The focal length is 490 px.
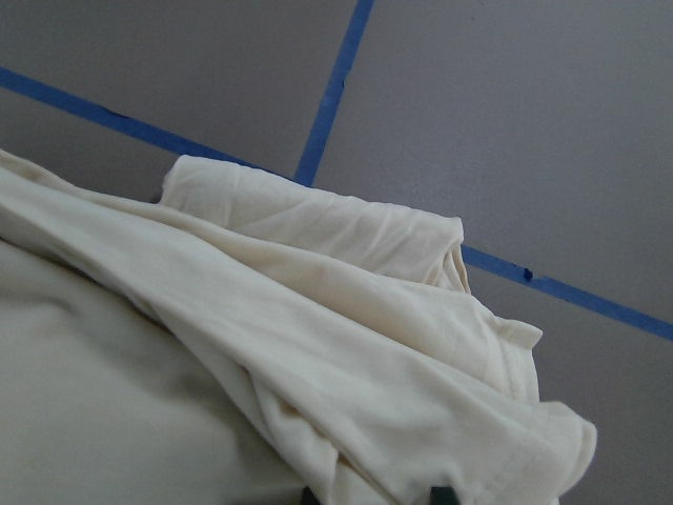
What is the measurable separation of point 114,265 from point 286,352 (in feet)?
0.225

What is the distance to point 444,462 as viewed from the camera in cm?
16.3

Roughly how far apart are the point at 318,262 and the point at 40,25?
0.188 meters

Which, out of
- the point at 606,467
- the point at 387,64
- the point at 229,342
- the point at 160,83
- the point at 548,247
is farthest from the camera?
the point at 387,64

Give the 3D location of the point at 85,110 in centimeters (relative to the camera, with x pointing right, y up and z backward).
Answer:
(-11.9, 6.6, -22.9)

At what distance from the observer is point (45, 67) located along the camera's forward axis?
233 mm

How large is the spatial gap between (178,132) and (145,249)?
3.30 inches

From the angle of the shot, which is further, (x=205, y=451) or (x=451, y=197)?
(x=451, y=197)

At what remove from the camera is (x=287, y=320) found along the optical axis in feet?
0.581

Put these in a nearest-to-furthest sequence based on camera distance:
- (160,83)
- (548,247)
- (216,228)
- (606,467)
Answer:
1. (216,228)
2. (606,467)
3. (160,83)
4. (548,247)

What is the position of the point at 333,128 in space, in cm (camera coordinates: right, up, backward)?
(-0.2, 6.6, -26.5)

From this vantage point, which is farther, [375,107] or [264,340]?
[375,107]

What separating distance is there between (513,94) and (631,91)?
106mm

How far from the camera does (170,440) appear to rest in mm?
168

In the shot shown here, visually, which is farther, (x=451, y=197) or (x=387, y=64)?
(x=387, y=64)

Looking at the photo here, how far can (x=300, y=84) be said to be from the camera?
27.2 cm

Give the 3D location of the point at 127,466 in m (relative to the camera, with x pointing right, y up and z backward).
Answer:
(-0.071, -0.073, -0.164)

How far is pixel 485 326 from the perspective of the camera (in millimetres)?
214

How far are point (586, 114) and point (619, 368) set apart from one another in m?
0.173

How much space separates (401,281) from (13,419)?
15.1 cm

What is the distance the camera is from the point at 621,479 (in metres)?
0.224

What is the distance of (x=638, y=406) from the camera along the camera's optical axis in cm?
24.2

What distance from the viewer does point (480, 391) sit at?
17.5 cm
